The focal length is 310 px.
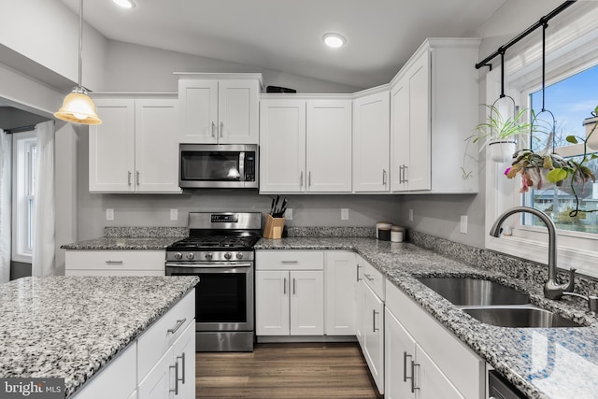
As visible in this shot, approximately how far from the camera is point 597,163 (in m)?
1.27

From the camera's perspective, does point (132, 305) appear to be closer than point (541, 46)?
Yes

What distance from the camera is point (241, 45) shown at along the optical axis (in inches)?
112

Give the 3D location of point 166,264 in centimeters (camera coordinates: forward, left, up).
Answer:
(259, 111, -55)

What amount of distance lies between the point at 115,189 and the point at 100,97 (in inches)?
34.5

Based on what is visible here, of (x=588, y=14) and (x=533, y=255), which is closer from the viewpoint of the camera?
(x=588, y=14)

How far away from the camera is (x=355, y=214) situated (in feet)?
10.8

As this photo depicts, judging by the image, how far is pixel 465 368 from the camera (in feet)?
3.04

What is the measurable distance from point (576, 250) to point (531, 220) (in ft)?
1.32

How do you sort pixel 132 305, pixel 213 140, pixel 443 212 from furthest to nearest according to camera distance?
pixel 213 140 → pixel 443 212 → pixel 132 305

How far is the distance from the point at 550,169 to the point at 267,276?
2061 millimetres

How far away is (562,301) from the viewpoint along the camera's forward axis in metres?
1.20

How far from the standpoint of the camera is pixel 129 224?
325 cm

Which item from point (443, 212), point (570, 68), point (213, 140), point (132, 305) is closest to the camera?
point (132, 305)

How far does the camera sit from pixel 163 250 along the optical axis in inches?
104

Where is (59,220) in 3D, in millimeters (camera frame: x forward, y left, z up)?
(3125, 2426, -218)

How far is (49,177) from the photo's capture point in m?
3.03

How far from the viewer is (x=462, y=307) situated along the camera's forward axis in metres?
1.20

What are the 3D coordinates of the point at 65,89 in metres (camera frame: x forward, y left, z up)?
(2.96, 2.24, 1.06)

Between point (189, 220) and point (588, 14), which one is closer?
point (588, 14)

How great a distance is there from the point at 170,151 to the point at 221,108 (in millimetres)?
642

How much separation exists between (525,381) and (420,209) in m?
2.20

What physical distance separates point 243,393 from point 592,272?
6.64 ft
